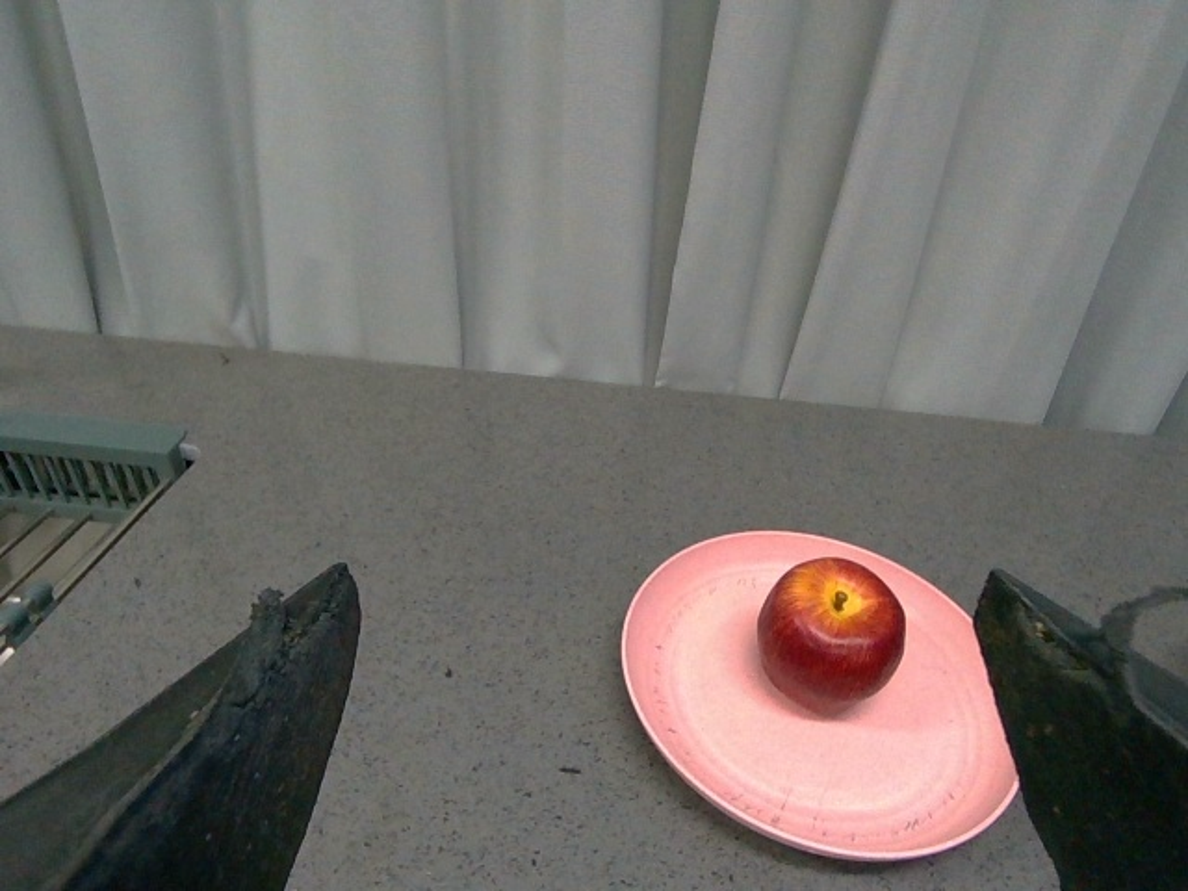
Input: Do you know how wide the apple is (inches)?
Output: 2.9 inches
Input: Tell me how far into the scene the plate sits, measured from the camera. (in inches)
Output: 15.4 inches
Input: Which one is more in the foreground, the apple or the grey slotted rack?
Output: the apple
